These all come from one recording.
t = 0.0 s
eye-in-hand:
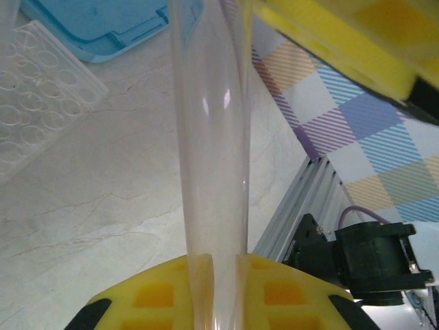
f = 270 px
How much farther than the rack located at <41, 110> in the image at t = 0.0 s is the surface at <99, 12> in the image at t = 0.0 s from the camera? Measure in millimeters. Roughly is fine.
Approx. 103 millimetres.
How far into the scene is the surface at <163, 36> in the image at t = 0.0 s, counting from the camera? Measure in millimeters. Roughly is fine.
Approx. 371 millimetres.
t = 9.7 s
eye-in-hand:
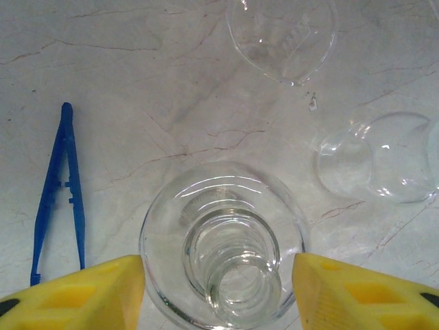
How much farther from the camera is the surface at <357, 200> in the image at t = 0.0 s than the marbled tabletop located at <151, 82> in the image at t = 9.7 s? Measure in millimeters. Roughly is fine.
476 millimetres.
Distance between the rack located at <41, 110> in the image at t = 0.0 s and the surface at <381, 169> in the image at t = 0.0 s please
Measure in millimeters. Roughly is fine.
Approx. 627 millimetres.
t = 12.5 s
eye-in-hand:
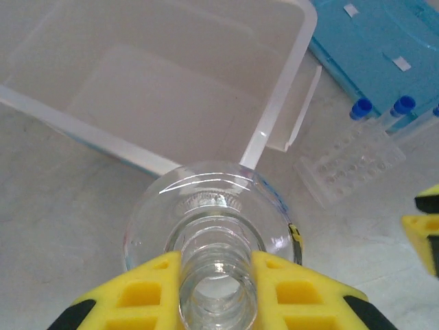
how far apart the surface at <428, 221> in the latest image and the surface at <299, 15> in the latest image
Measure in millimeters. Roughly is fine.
Approx. 226 millimetres.
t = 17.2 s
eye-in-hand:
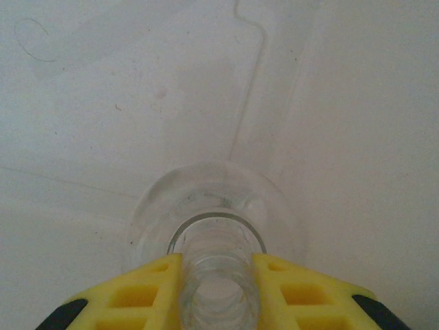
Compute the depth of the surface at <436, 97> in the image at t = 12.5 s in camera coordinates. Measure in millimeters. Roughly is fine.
Approx. 439 millimetres.
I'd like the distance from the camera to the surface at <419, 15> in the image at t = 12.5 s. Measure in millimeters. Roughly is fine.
Approx. 496 millimetres.
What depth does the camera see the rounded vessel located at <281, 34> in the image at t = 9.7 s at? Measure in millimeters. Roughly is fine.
Approx. 173 millimetres.
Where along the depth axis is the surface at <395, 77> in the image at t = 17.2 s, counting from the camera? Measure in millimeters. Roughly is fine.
Approx. 162 millimetres.
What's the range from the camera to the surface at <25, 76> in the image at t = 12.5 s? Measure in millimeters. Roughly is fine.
Approx. 334 millimetres.
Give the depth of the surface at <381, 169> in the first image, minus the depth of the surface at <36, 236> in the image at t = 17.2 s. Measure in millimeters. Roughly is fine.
403 millimetres.
